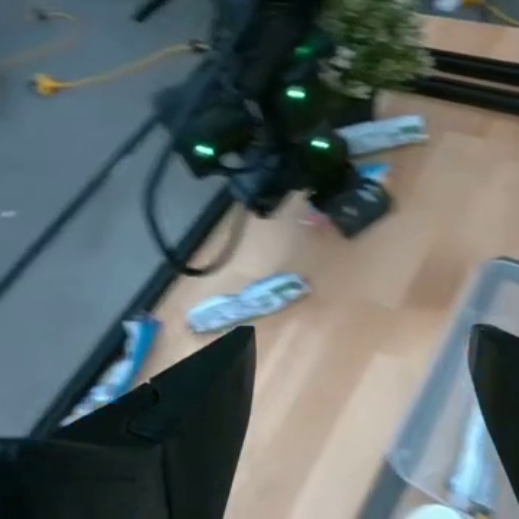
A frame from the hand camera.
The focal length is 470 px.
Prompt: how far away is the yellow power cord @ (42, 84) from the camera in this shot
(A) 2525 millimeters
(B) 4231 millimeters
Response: A

